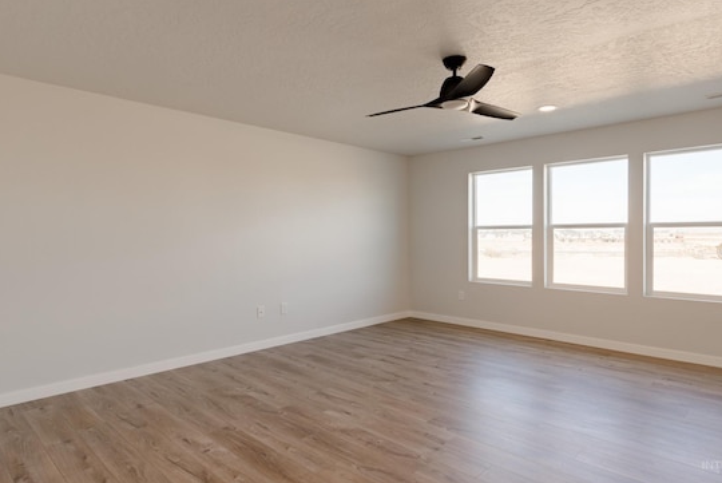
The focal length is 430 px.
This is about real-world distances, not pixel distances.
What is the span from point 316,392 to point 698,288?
3869 millimetres

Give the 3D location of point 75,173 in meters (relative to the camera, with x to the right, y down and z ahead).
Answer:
(-2.40, -0.58, 3.68)

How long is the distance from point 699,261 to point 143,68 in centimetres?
529

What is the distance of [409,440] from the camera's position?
2.72 meters

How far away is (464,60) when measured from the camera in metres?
2.91

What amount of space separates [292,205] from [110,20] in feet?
9.65

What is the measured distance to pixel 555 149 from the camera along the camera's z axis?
201 inches

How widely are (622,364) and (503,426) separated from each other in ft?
6.57

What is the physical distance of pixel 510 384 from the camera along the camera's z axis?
3.65 metres

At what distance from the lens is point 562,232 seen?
516 cm

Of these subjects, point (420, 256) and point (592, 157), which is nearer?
point (592, 157)

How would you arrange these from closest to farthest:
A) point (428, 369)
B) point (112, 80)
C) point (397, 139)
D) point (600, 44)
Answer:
point (600, 44) → point (112, 80) → point (428, 369) → point (397, 139)

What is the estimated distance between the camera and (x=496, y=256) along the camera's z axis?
5.82m

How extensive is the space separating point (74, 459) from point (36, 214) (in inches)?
77.3

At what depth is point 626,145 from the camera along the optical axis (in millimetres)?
4546

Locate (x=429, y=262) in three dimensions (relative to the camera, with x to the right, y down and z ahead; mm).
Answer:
(1043, 314, 6467)

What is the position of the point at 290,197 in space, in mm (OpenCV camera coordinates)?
(-838, -537, 5196)

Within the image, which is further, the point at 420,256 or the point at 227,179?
the point at 420,256

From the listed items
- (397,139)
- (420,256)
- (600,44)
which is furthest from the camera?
(420,256)

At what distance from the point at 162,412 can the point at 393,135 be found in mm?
3712

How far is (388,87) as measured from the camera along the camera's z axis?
11.5 ft

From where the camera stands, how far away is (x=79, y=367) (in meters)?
3.72

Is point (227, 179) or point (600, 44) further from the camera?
point (227, 179)
